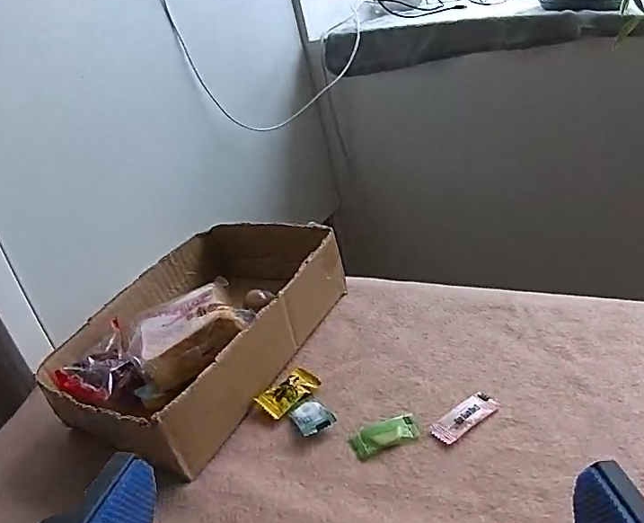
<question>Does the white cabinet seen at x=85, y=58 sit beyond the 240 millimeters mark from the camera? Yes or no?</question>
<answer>Yes</answer>
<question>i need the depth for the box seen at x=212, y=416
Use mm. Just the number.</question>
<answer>370</answer>
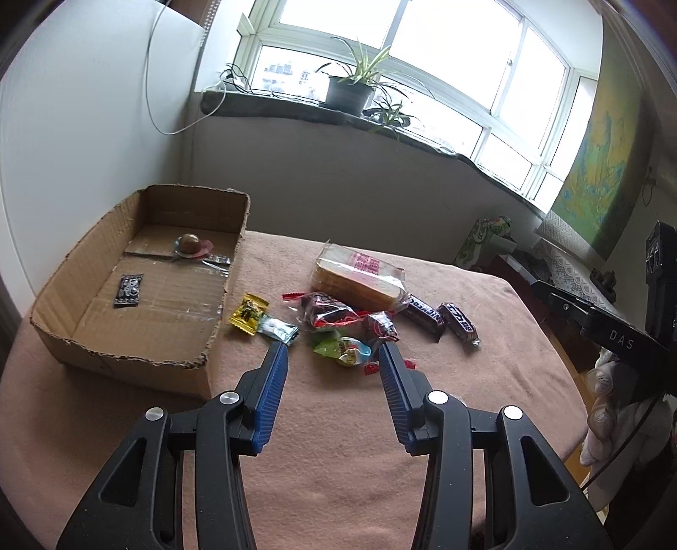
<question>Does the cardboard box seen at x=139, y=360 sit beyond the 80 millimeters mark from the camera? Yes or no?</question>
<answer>Yes</answer>
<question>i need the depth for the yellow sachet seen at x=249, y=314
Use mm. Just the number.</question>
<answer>245</answer>
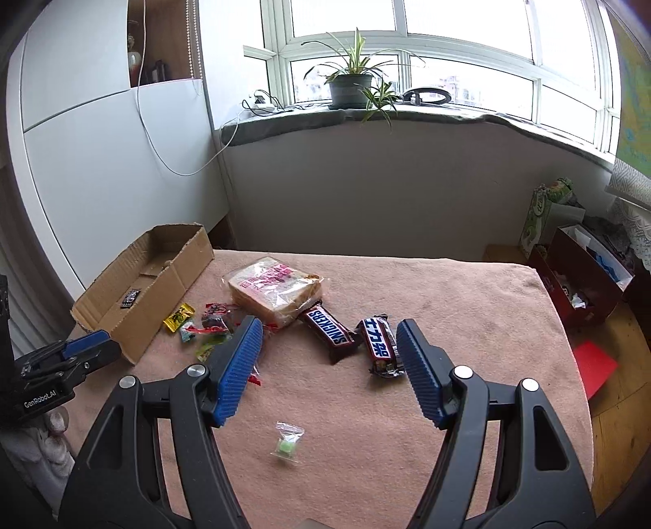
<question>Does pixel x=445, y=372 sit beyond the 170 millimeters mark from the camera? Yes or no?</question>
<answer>No</answer>
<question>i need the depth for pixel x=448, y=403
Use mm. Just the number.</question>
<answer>63</answer>
